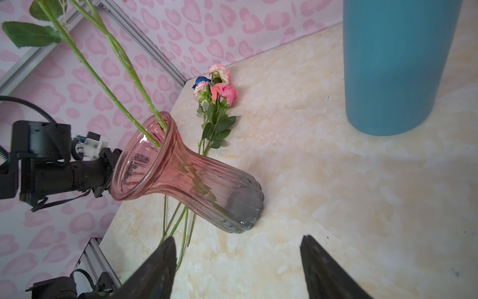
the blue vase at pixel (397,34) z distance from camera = 14.3 cm
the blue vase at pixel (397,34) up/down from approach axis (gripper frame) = 10.6 cm up
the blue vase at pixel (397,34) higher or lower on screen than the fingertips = higher
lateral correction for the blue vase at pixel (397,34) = 13.9 cm right
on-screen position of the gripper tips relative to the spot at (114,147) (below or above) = below
